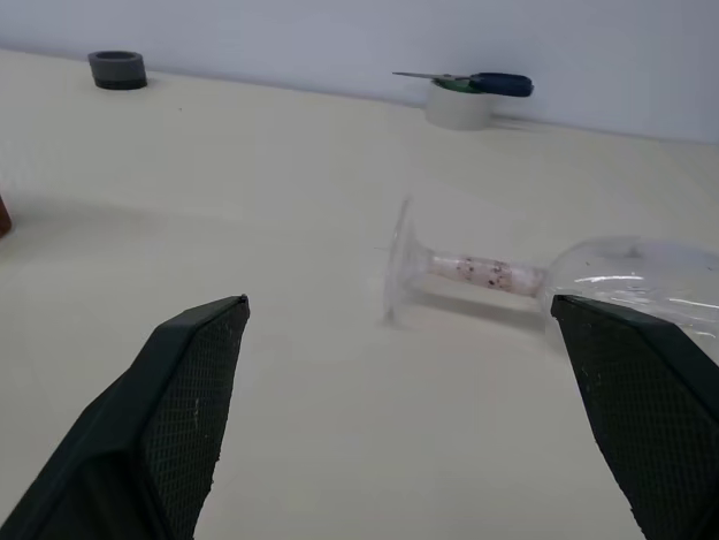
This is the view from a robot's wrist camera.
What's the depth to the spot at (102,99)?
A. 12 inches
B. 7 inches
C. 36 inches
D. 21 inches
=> D
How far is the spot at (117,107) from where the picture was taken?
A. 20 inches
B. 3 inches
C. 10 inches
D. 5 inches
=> A
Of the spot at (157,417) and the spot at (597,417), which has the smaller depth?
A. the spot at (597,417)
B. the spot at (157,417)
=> B
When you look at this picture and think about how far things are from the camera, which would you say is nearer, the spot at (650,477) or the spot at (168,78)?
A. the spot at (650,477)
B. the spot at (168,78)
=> A
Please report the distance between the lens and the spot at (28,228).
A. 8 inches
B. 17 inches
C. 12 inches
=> C
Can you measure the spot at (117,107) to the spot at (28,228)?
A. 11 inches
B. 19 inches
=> A
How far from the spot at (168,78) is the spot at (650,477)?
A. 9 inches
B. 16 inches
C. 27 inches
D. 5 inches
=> C
